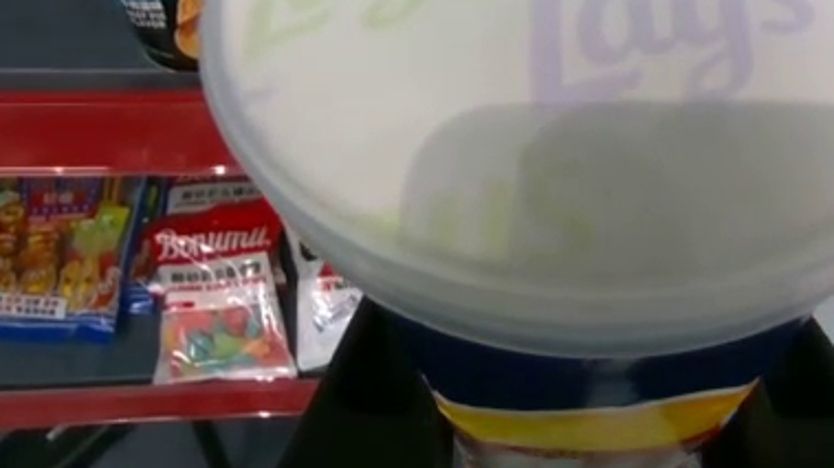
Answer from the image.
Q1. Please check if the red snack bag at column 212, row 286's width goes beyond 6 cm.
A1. Yes

